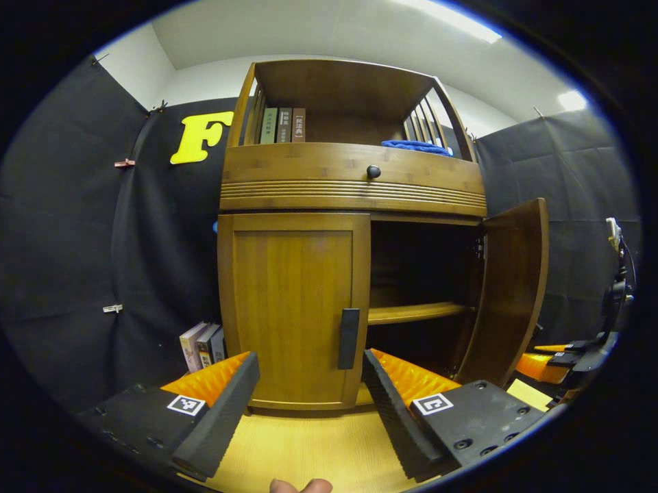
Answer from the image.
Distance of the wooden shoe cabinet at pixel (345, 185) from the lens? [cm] 37.9 centimeters.
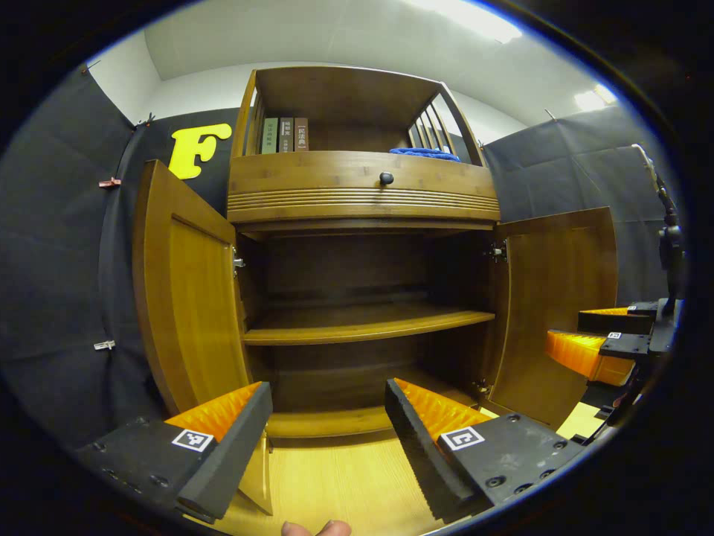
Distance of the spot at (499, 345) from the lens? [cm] 43.5 centimeters.
